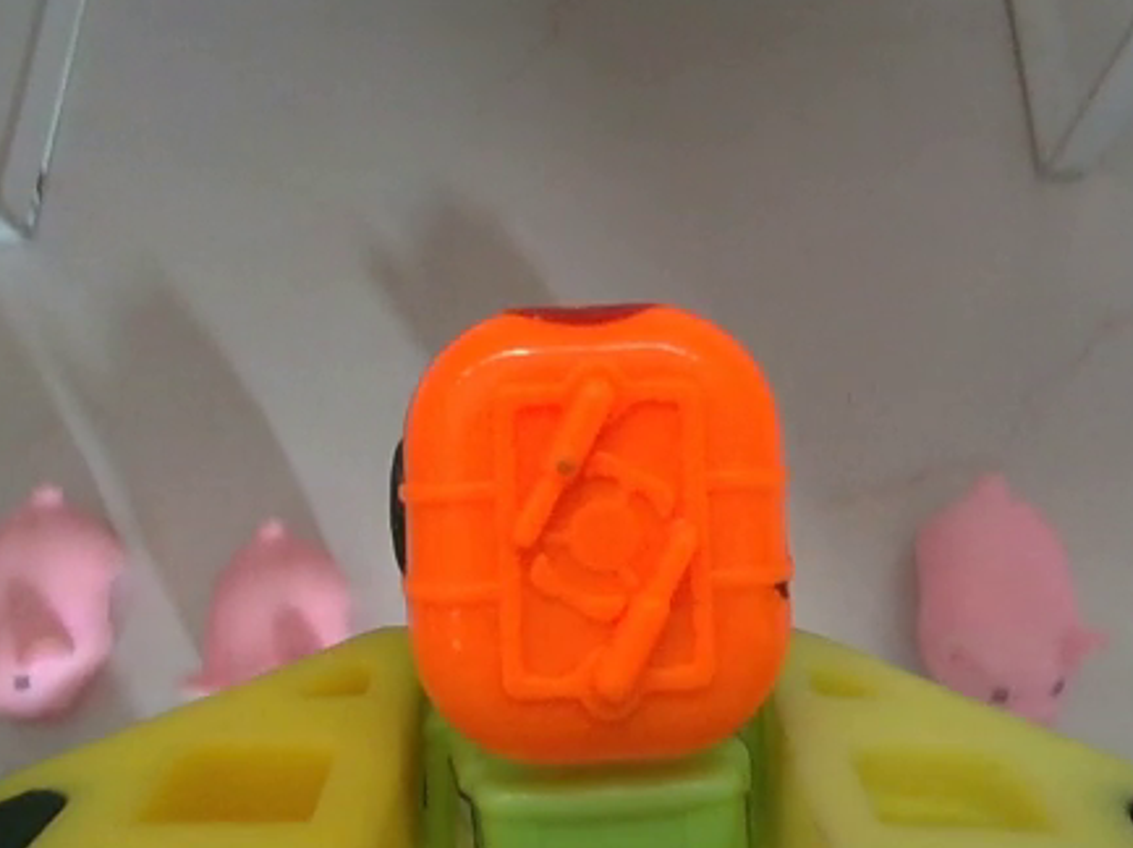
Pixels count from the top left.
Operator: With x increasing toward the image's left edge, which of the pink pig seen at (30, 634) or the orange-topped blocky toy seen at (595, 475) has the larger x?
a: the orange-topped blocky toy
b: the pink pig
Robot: b
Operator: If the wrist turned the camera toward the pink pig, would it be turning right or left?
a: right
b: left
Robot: b
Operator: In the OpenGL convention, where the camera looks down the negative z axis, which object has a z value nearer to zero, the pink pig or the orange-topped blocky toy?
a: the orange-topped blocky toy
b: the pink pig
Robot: a
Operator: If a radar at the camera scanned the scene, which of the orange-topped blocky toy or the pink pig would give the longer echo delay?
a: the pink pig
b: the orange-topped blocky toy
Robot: a
